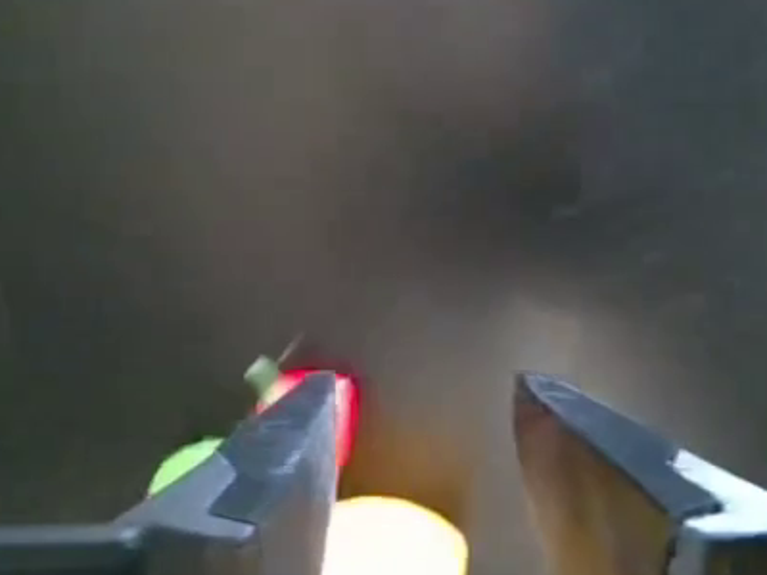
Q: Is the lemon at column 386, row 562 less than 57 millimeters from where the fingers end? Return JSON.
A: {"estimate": false}
